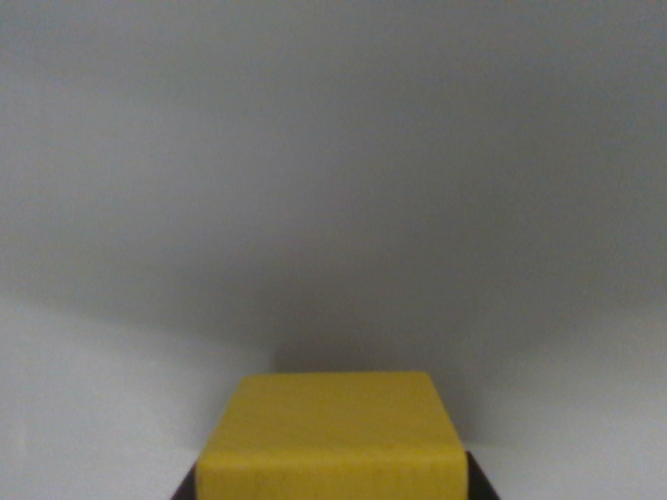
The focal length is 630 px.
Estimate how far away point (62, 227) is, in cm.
14.5
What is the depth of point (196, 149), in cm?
14.4
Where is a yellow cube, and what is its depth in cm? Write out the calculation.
Location: (297, 436)
Edge pixels: (212, 435), (456, 435)
Span in pixels = 456 − 212 = 244 px
Actual span ≈ 4.1 cm
Distance = focal length × actual span ÷ span in pixels = 630 × 4.1 ÷ 244 = 10.6 cm
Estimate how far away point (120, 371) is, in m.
0.150
